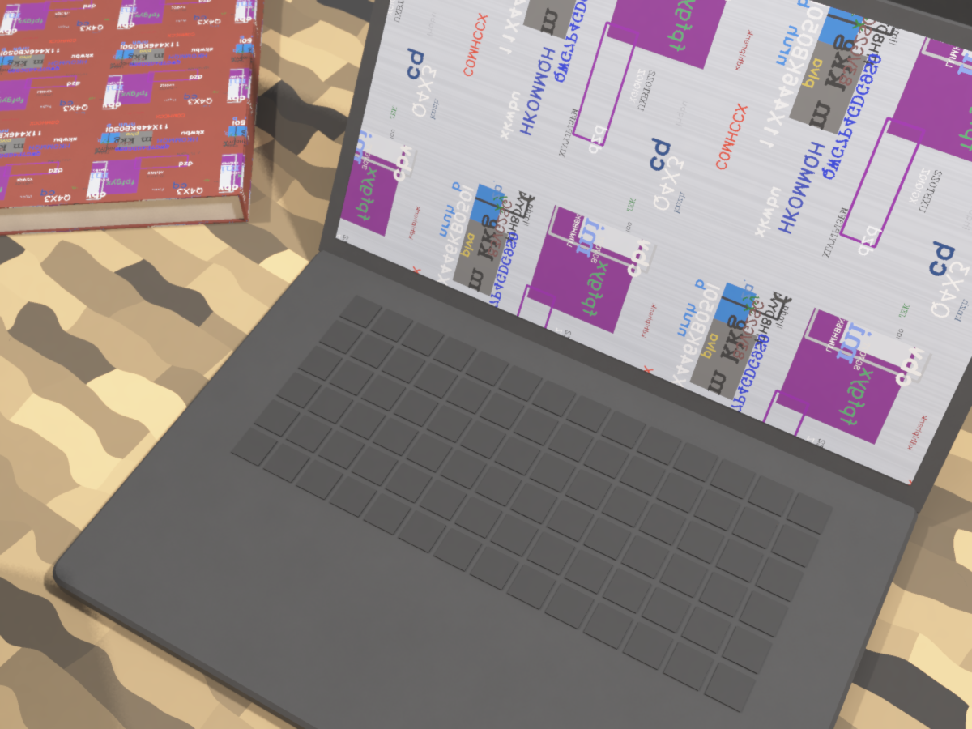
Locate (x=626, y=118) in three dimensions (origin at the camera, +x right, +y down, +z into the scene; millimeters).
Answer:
(66, -116, 564)

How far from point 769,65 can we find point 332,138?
291 millimetres

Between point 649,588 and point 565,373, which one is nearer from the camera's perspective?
point 649,588

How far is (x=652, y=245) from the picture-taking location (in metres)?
0.58

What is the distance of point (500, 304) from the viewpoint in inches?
24.32

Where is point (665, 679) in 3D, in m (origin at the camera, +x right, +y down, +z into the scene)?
(0.076, 0.134, 0.511)

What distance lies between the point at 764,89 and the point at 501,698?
0.29 meters

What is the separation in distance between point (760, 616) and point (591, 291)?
0.18 meters

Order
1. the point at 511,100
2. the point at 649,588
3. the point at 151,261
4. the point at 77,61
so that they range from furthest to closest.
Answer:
1. the point at 77,61
2. the point at 151,261
3. the point at 511,100
4. the point at 649,588

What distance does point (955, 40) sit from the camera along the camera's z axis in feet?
1.63

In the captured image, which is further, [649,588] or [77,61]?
[77,61]

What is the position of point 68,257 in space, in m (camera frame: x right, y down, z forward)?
(-0.233, -0.060, 0.670)

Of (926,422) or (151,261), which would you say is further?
(151,261)

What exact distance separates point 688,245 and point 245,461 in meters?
0.23

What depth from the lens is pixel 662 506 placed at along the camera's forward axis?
559 millimetres

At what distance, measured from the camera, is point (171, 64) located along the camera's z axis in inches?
28.76

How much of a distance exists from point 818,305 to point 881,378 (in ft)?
0.14

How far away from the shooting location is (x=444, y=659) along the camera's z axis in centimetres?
51.7

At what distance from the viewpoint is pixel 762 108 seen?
0.54 m

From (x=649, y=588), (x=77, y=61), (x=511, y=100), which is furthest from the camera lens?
(x=77, y=61)

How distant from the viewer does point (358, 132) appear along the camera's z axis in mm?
626

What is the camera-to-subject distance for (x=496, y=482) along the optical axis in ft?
1.86

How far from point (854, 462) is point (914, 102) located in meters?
0.17
